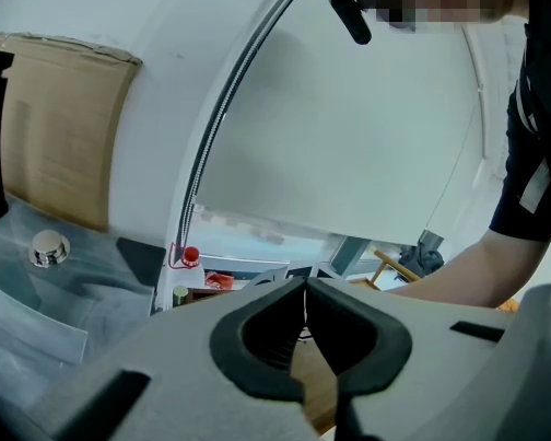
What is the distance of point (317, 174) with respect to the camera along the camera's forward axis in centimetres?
49.5

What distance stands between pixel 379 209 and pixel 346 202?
262 millimetres

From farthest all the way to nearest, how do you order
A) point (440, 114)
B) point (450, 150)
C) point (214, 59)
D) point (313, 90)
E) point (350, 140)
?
point (450, 150) → point (440, 114) → point (350, 140) → point (313, 90) → point (214, 59)

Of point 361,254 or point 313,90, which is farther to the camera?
point 361,254

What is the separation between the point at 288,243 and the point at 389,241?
667 mm

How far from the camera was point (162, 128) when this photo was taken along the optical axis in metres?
0.154

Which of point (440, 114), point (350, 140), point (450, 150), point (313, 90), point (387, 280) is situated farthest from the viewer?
point (387, 280)

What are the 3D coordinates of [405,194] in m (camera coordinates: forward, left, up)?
(0.744, -0.719, 0.128)

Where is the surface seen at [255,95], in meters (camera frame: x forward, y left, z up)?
(0.331, 0.059, 0.294)

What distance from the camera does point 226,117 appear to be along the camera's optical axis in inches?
13.47

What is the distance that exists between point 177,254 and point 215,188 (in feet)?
0.602

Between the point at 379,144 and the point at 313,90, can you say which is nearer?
the point at 313,90

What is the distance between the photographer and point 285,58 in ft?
0.967

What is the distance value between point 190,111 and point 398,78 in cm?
74.1

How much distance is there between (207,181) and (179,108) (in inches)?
10.49

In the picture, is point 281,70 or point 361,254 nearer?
point 281,70

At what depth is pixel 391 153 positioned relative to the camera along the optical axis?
56.1 centimetres

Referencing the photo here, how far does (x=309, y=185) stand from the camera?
505 millimetres

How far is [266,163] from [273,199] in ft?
0.368

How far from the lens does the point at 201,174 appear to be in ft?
1.304

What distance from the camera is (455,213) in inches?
62.60

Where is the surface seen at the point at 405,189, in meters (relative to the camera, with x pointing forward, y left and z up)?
(0.724, -0.703, 0.150)

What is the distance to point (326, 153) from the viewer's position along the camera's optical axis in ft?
1.530
